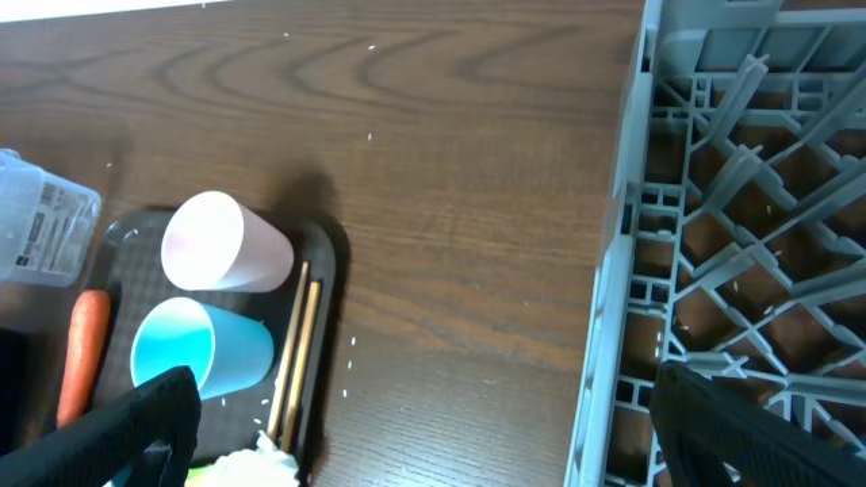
Where is the pink cup at (x=226, y=252) left-right relative to the gripper fingers, and how far in meters? Number only. Positive means right.
Answer:
-0.155
Which way, and how far, should the hand shift sideways to be centered on the light-blue cup at (x=194, y=336) in meters? Number only. Use signs: + is right.
Answer:
-0.191
How much farther forward along the gripper's pointing direction is the light-blue cup at (x=194, y=336) than the fingertips in meters? Number only.
Answer:
0.216
The pink cup at (x=226, y=252) — depth in meters? Number only.
Answer:
0.333
